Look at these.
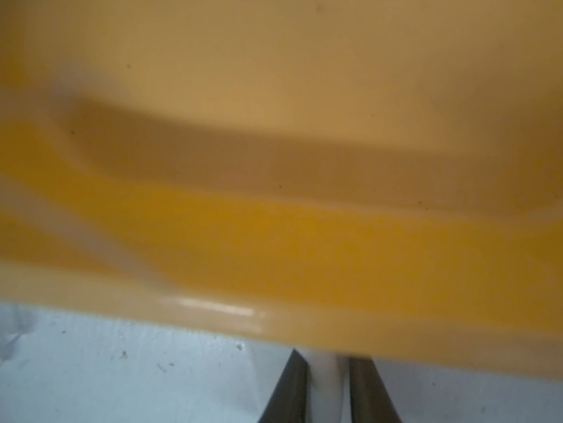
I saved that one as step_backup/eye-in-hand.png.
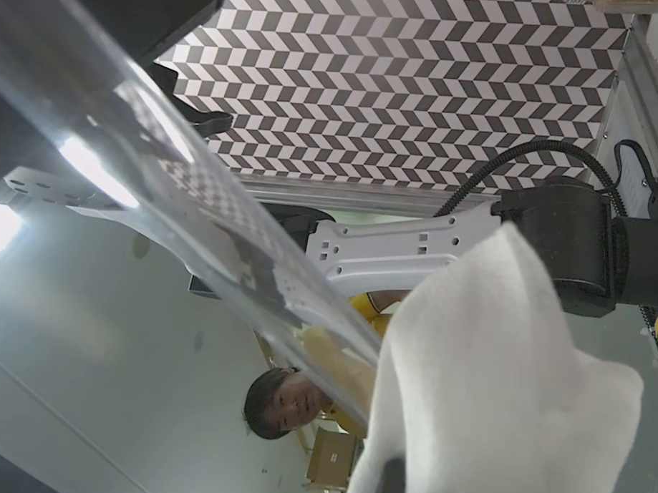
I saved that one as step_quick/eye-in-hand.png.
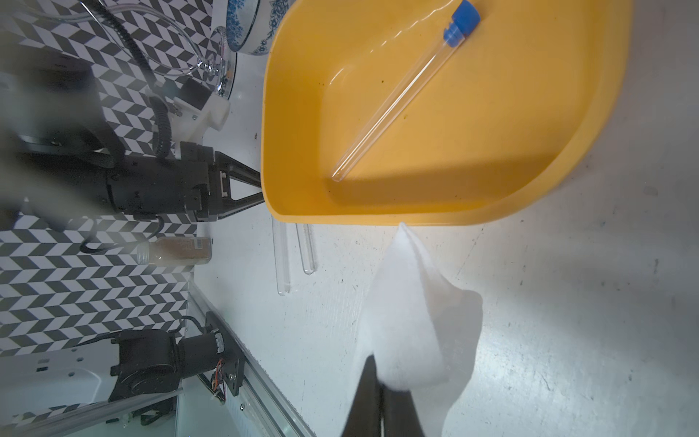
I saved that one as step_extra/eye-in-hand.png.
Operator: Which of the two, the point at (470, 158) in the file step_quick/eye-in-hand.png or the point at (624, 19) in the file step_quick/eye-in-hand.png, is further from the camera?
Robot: the point at (470, 158) in the file step_quick/eye-in-hand.png
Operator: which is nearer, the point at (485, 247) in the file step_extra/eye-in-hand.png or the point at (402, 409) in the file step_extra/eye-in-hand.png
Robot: the point at (402, 409) in the file step_extra/eye-in-hand.png
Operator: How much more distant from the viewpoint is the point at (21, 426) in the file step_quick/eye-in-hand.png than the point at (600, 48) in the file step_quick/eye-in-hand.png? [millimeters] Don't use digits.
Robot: one thousand seven hundred eight millimetres
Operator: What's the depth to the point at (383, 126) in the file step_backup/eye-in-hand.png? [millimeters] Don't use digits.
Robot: eighty millimetres
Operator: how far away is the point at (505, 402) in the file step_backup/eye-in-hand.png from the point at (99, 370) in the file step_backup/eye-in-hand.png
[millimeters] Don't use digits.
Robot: one hundred seventy-one millimetres
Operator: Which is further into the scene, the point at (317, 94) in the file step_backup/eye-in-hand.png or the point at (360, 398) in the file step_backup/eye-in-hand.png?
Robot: the point at (317, 94) in the file step_backup/eye-in-hand.png
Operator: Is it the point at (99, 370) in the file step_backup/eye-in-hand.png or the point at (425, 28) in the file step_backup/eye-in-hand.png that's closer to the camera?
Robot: the point at (425, 28) in the file step_backup/eye-in-hand.png
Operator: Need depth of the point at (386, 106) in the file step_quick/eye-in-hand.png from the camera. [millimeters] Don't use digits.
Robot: six hundred fifty-three millimetres
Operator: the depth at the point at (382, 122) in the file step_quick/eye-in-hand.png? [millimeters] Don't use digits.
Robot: six hundred seventy-nine millimetres
